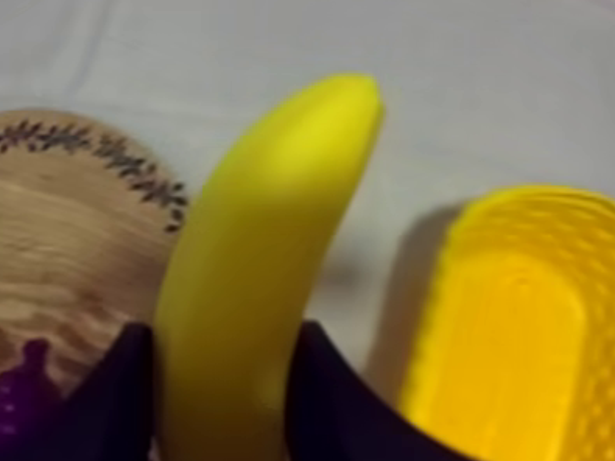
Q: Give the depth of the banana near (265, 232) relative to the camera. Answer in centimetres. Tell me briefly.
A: The range from the camera to the banana near (265, 232) is 11.1 cm.
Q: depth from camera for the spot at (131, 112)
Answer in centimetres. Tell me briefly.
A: From the viewpoint of this photo, the spot at (131, 112) is 40.7 cm away.
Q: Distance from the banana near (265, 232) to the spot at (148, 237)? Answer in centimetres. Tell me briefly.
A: Measured in 3D, the distance from the spot at (148, 237) to the banana near (265, 232) is 28.4 cm.
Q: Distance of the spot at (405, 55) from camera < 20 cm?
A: no
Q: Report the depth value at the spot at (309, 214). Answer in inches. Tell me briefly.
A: The estimated depth of the spot at (309, 214) from the camera is 4.4 in.
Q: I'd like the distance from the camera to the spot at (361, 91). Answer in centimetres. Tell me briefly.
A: The camera sees the spot at (361, 91) at a depth of 11.6 cm.
